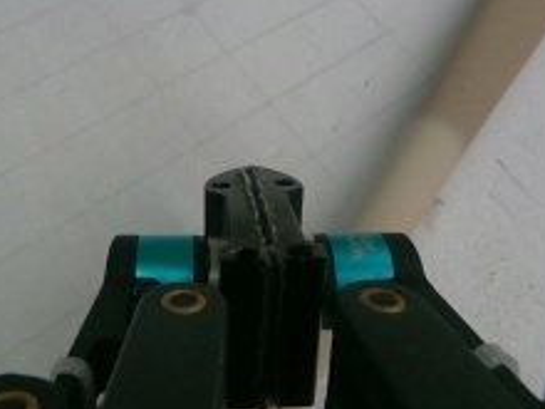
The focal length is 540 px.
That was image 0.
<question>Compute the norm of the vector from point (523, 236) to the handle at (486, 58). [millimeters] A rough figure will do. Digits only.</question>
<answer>52</answer>
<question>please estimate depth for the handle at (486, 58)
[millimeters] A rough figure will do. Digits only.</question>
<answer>165</answer>
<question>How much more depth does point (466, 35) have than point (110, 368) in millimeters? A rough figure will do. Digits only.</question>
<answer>99</answer>
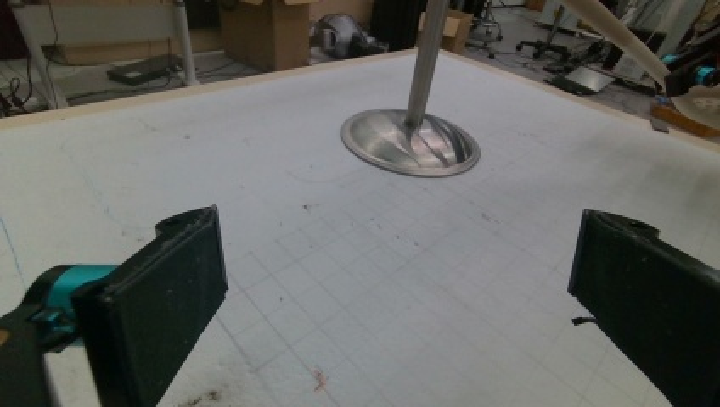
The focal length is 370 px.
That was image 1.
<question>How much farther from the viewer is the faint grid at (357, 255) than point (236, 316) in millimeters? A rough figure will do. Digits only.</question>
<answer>51</answer>
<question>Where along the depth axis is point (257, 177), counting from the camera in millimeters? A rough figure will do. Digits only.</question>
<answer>314</answer>
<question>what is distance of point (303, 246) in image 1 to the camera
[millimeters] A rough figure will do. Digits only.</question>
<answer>252</answer>
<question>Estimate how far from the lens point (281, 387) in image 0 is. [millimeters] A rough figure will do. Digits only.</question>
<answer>79</answer>
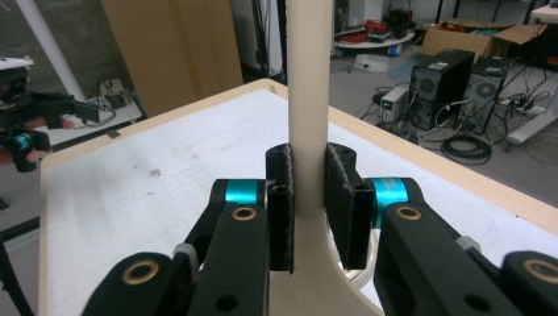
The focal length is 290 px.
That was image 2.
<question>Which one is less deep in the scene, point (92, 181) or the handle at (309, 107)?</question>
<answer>handle at (309, 107)</answer>
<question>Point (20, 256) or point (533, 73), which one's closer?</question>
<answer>point (20, 256)</answer>
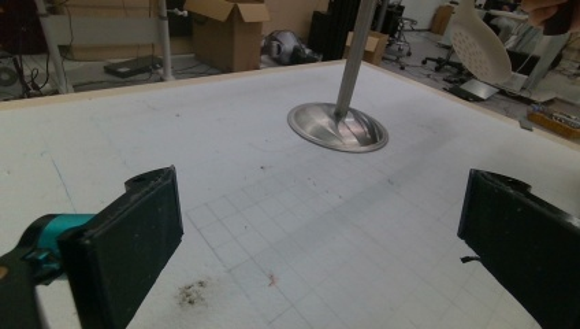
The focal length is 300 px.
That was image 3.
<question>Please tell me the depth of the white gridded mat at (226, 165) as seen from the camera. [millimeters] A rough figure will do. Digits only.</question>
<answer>321</answer>
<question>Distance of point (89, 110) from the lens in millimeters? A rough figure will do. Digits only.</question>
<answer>377</answer>
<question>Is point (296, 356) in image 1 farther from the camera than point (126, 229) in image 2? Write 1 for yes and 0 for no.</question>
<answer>0</answer>
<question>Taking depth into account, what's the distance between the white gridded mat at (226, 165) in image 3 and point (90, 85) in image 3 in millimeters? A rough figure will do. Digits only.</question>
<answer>1954</answer>
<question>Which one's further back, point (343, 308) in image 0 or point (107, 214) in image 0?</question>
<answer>point (107, 214) in image 0</answer>
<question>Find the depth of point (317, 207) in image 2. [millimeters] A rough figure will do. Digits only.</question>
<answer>106</answer>
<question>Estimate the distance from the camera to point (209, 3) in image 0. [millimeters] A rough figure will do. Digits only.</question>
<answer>160</answer>
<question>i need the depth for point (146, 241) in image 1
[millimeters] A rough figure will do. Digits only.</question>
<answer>239</answer>
